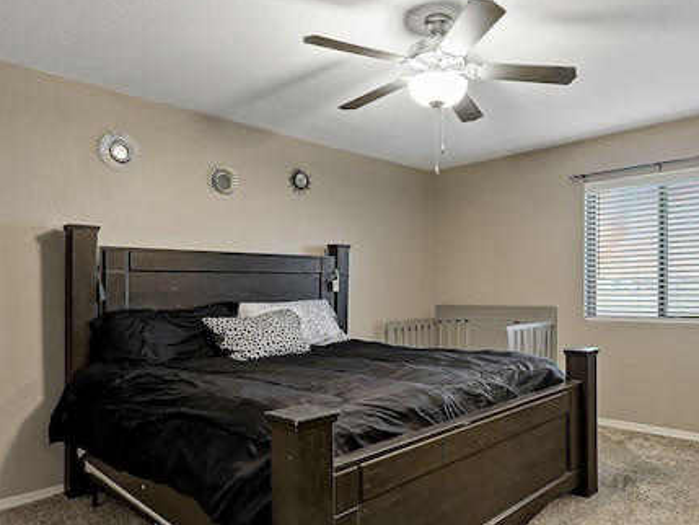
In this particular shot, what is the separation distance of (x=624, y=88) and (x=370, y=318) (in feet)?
9.14

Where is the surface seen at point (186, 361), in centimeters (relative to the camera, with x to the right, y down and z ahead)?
(-89, 56, 308)

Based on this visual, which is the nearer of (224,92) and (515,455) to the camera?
(515,455)

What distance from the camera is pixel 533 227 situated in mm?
4594

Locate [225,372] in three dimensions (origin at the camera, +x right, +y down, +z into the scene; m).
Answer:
(-0.58, 0.53, 2.63)

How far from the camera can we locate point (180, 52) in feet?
9.56

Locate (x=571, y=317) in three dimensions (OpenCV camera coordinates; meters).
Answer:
(1.88, 0.46, 4.29)

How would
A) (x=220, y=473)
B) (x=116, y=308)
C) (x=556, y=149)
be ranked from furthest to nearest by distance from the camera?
1. (x=556, y=149)
2. (x=116, y=308)
3. (x=220, y=473)

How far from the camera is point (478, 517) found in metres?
2.07

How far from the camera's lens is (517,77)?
226 centimetres

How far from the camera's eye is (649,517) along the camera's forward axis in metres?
2.36

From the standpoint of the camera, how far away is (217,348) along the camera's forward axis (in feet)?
10.6

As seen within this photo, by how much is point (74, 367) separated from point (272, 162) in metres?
1.99

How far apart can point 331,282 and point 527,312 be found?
1771 mm

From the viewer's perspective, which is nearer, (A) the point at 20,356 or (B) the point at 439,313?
(A) the point at 20,356

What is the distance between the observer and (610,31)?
8.03 ft

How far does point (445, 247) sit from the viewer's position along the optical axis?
211 inches

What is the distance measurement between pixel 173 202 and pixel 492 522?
2780 mm

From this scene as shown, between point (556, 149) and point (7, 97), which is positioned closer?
point (7, 97)

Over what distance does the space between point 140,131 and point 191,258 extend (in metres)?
0.85

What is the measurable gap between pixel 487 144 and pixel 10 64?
3234 mm

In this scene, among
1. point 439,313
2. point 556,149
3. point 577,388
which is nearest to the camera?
point 577,388

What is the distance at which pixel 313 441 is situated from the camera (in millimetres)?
1466
